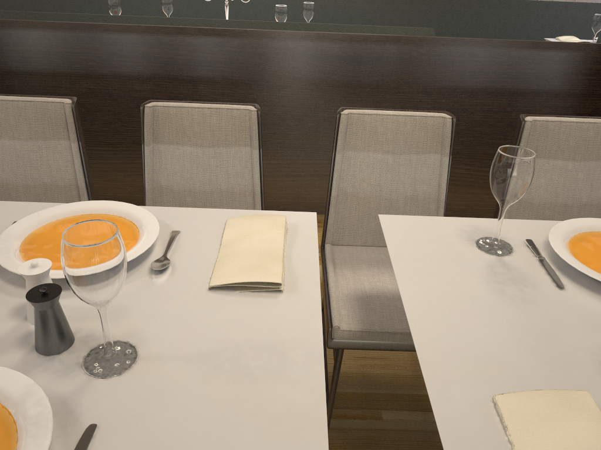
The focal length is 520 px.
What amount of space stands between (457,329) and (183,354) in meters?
0.47

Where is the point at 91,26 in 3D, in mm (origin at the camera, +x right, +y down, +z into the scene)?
(-992, -844, 2473)

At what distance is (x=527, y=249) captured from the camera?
1167 mm

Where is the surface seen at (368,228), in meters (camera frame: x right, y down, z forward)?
(0.22, 0.08, 1.71)

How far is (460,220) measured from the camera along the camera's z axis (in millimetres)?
1285

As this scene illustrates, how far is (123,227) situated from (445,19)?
4101 mm

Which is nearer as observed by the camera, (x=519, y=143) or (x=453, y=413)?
(x=453, y=413)

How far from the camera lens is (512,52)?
2518mm

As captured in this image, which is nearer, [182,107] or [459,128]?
[182,107]

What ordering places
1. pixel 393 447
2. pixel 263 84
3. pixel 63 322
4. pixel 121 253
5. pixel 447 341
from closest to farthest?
pixel 121 253 < pixel 63 322 < pixel 447 341 < pixel 393 447 < pixel 263 84

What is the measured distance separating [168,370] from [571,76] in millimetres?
2509

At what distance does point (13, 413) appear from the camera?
0.69 m

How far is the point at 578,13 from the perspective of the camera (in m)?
4.50

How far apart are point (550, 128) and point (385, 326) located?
2.68 feet

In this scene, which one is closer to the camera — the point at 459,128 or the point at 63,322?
the point at 63,322

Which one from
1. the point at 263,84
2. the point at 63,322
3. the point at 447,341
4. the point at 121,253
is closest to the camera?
the point at 121,253

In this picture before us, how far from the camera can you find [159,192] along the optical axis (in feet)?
5.49

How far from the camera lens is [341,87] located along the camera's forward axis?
2598 millimetres

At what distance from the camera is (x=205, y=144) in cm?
161

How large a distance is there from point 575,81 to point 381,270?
5.59ft

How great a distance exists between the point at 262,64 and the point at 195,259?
65.8 inches

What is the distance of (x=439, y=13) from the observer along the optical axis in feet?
14.8

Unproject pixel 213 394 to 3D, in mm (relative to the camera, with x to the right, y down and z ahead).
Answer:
(-128, 280, 762)
